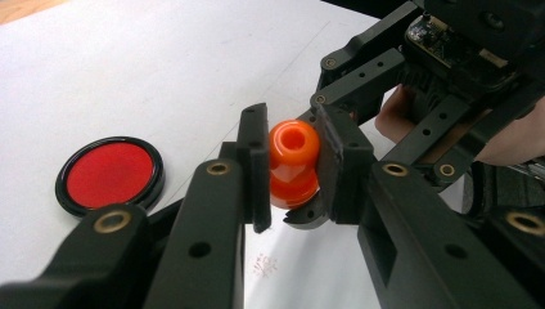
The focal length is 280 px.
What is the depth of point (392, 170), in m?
0.075
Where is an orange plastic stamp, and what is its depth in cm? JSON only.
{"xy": [293, 139], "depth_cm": 10.3}
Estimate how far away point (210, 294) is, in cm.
4.3
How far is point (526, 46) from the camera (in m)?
0.108
